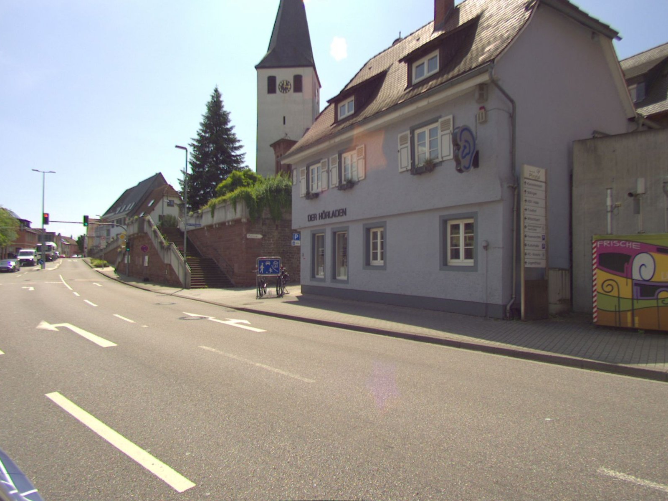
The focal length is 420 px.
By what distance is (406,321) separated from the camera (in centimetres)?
1009

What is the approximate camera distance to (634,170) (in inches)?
410

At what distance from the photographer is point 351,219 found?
47.7 feet

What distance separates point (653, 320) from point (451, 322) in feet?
12.3

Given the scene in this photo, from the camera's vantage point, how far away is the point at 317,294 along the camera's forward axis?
16.7m

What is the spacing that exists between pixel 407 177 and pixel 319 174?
18.0 feet

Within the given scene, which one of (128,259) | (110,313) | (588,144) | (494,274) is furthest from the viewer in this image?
(128,259)

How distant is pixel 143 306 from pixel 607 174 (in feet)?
50.1

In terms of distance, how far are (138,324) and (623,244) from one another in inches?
434

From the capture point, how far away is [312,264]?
55.9ft

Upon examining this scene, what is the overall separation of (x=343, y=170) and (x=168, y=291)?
1440cm

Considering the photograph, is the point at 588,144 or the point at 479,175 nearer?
the point at 479,175

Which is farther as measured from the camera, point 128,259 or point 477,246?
point 128,259

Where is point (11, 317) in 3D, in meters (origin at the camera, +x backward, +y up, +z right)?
(-11.57, -1.85, -9.09)

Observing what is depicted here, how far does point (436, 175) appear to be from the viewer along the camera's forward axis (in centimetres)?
1137

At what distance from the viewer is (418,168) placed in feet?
37.9

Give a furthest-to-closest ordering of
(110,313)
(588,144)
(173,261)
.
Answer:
(173,261) > (110,313) > (588,144)

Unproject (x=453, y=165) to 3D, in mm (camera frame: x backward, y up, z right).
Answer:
(-10852, 2128, 3097)

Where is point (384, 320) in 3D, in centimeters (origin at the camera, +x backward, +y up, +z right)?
(-1038, -170, 126)

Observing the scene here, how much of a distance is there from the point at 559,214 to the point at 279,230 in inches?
674

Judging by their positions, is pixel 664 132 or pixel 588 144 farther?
pixel 588 144

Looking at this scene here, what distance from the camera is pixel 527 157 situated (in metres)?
10.3

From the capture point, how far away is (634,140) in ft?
34.1
